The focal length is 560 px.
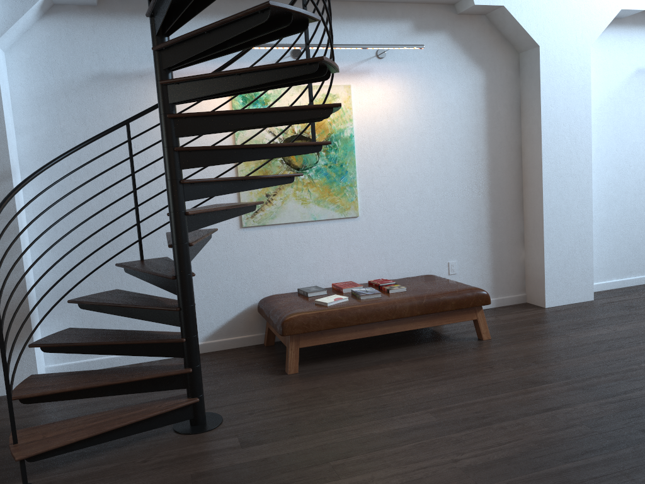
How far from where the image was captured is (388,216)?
209 inches

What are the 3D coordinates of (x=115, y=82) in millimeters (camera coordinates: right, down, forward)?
(-1657, -1274, 4474)

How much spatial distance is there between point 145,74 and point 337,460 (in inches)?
132

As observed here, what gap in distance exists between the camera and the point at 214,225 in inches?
189

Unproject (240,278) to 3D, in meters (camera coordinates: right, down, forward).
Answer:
(-0.72, 0.32, 4.92)

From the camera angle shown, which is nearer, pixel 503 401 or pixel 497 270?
pixel 503 401

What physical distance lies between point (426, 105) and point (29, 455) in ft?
13.9

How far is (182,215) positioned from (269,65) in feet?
3.29

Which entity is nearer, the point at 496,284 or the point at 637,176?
the point at 496,284

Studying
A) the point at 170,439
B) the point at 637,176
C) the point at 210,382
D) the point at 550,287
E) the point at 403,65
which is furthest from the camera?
the point at 637,176

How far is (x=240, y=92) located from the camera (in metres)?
3.19

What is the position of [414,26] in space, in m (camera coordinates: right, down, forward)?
(0.86, -2.01, 5.22)

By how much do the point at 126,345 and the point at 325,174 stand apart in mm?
2418

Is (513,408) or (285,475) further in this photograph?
(513,408)

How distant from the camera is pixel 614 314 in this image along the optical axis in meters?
5.20

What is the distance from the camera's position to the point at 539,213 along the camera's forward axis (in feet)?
18.2

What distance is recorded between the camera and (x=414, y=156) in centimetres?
533

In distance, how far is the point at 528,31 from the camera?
17.2 feet

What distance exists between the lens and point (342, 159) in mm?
5106

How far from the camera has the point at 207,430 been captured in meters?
3.31

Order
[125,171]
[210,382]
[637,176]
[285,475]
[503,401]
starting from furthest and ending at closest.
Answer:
[637,176], [125,171], [210,382], [503,401], [285,475]

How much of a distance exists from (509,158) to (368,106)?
5.30ft

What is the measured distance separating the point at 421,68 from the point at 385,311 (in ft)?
7.88
